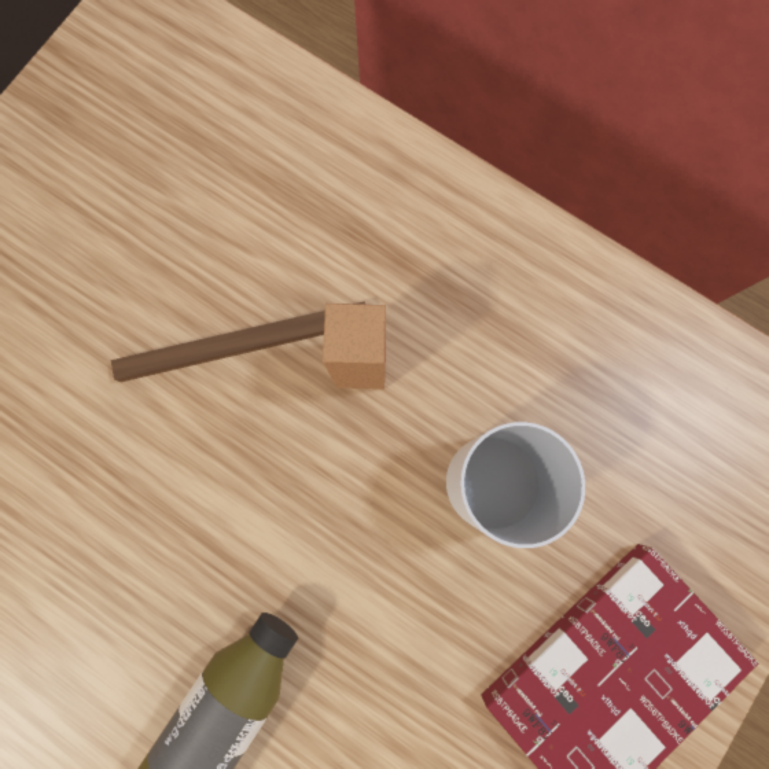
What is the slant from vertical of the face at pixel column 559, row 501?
1°
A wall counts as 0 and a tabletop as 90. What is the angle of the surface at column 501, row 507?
90°
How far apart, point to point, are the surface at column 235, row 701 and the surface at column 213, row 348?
235mm
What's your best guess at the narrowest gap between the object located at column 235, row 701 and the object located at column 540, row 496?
136mm
